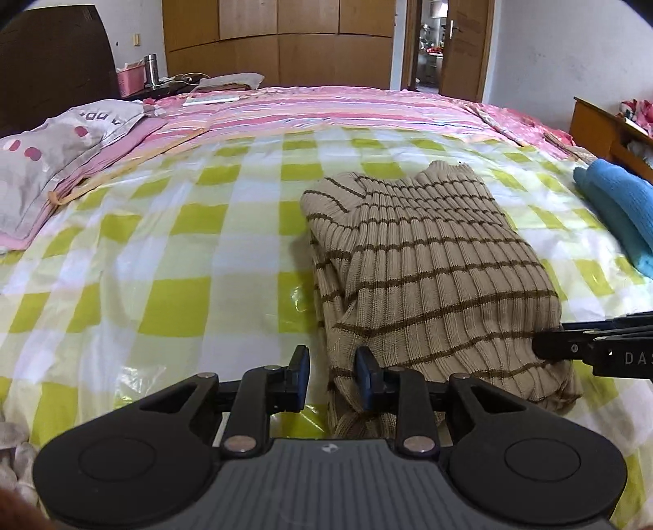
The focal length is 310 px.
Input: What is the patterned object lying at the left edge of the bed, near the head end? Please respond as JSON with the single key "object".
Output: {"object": "pillow"}
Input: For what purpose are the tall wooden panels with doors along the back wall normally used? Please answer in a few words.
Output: Storing clothes and belongings.
Input: Report the depth value at point (326, 298). Report lengths in m.
Output: 0.190 m
Input: Depth estimate for the green-checked plastic sheet at (163, 261), please. Report lengths in m.
Output: 0.250 m
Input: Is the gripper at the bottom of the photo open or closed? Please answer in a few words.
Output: It is open.
Input: Give the 3D distance separating point (421, 85) and the green-checked plastic sheet at (163, 261). Report lengths in m.
Output: 4.853 m
